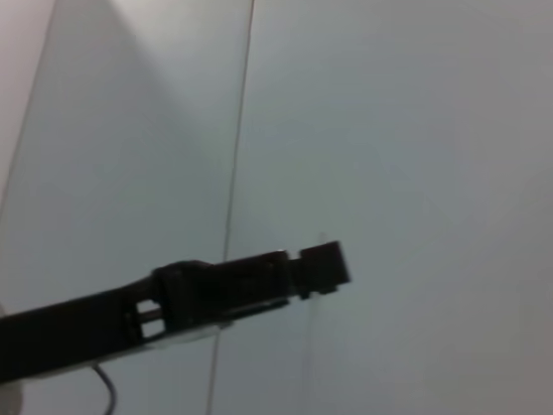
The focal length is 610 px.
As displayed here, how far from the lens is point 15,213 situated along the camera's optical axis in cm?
86.7

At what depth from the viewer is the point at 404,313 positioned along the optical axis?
0.56 m

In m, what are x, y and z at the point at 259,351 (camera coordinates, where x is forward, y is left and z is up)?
(0.610, 0.017, -0.144)

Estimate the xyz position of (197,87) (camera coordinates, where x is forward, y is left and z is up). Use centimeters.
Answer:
(79.4, 10.2, 15.6)

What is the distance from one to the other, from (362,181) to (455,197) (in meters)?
0.10

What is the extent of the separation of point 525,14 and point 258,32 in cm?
31.8

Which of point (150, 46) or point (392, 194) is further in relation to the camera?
point (150, 46)

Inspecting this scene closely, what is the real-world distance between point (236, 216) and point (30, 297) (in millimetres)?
310

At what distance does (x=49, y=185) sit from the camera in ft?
2.81

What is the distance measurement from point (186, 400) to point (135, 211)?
25.0 centimetres

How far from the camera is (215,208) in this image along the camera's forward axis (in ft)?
2.31

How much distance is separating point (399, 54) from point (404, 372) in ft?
1.12

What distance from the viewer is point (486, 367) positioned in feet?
1.66

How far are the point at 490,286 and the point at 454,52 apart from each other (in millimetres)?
255

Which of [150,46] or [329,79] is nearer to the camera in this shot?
[329,79]

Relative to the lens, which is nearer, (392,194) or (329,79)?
(392,194)

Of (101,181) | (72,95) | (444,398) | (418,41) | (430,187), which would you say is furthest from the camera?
(72,95)

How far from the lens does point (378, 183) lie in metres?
0.62

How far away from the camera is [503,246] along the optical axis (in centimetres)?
53.7

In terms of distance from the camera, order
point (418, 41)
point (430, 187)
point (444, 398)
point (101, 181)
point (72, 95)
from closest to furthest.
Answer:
point (444, 398) → point (430, 187) → point (418, 41) → point (101, 181) → point (72, 95)

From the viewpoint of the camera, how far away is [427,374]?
0.53 metres

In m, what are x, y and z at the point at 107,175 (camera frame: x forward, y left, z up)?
(0.808, 0.224, 0.042)

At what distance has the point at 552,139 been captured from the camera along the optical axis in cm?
55.6
